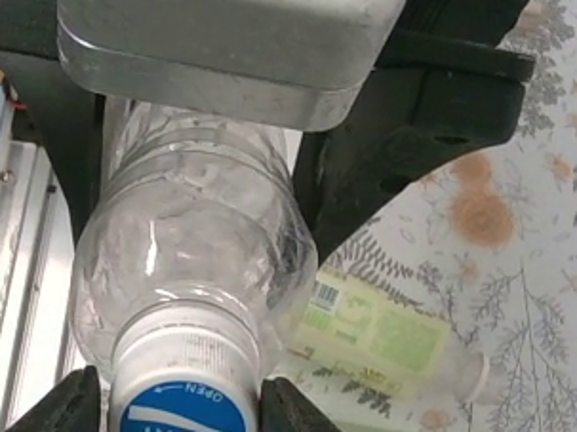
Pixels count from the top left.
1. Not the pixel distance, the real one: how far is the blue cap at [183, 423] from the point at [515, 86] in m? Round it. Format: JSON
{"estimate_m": 0.09}
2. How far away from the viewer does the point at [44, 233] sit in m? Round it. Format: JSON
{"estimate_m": 0.50}
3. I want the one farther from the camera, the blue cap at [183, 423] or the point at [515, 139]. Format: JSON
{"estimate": "point at [515, 139]"}
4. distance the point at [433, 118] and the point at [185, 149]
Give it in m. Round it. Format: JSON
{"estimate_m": 0.06}
